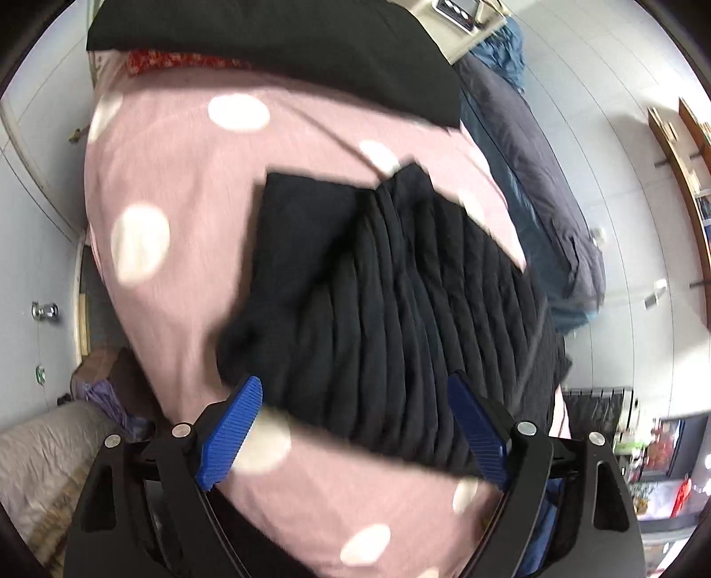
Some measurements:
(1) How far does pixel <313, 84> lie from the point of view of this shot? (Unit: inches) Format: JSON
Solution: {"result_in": 11.9}
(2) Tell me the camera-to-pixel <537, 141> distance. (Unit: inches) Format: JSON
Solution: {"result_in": 39.0}
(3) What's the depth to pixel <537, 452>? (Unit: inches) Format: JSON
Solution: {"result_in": 2.3}
